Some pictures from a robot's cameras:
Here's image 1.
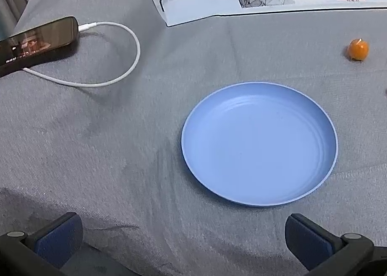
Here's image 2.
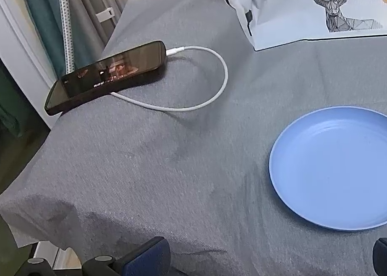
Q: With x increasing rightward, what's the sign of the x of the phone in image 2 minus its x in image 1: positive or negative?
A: positive
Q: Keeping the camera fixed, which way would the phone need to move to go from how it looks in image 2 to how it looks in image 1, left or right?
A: left
